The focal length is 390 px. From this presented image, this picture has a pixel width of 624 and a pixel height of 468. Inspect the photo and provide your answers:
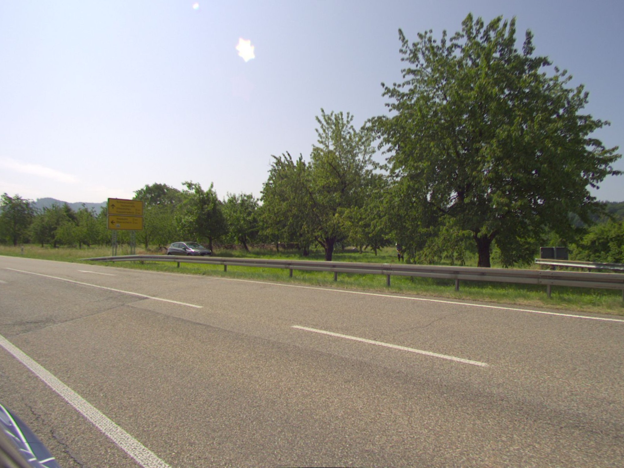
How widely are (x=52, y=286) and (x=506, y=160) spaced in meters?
15.9

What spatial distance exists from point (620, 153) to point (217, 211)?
28801mm

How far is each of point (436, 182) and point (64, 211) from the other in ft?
253

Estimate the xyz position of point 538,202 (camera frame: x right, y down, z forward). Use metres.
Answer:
(7.33, -0.98, 12.37)

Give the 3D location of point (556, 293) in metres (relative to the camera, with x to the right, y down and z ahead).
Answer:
(6.26, 1.48, 9.78)

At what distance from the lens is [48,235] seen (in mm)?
61525

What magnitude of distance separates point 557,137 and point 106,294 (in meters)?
16.4

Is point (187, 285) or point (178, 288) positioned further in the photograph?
point (187, 285)

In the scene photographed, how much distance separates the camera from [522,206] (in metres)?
13.6

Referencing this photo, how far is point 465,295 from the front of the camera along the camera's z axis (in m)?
9.11

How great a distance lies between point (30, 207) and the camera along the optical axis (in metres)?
79.9

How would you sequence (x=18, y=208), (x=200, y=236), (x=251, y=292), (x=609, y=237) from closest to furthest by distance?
(x=251, y=292), (x=200, y=236), (x=609, y=237), (x=18, y=208)

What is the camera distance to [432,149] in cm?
1325

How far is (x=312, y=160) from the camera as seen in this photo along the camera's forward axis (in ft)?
75.6

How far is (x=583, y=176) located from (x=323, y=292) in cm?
789

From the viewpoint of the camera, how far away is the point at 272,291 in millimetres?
11197

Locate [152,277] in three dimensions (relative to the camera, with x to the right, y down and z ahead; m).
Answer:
(-6.89, 1.84, 17.09)

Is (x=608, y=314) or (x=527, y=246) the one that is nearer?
(x=608, y=314)

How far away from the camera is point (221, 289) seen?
12.1 metres

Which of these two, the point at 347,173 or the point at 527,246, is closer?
the point at 527,246

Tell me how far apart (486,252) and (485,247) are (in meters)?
0.23

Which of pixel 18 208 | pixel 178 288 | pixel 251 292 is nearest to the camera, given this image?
pixel 251 292

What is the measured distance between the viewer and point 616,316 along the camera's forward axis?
22.2 feet
